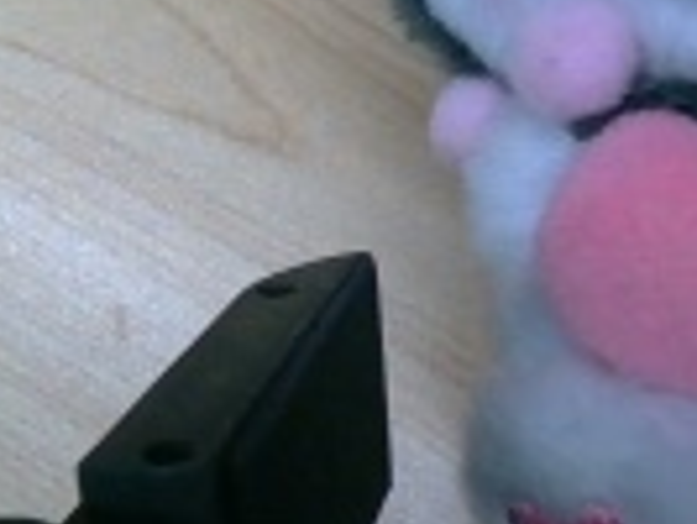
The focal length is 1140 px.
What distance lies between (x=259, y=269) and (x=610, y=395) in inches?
2.59

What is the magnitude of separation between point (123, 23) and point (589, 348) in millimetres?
84

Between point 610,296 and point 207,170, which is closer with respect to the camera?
point 610,296

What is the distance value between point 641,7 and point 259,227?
0.217 feet

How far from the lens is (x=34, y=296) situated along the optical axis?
150 mm

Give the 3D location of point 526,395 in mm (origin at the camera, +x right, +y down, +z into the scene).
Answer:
(14, 10, 88)

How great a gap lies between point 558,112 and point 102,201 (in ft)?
0.24

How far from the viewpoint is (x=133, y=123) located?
14.6 centimetres

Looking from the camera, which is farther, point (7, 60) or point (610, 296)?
point (7, 60)

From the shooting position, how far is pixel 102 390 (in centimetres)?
14.7

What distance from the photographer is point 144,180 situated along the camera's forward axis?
146 millimetres

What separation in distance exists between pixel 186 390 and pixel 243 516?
1.2 centimetres

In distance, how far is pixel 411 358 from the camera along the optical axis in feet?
0.45

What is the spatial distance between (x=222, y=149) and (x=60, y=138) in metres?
0.02

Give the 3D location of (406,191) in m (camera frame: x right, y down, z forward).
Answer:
(0.007, -0.008, 0.136)

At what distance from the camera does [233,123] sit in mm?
142

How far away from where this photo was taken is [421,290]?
136mm

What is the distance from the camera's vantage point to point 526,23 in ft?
0.30

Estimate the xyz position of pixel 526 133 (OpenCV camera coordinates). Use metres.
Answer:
(0.014, -0.010, 0.092)

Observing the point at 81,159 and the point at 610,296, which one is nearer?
the point at 610,296

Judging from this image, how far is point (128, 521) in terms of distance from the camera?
7.3cm
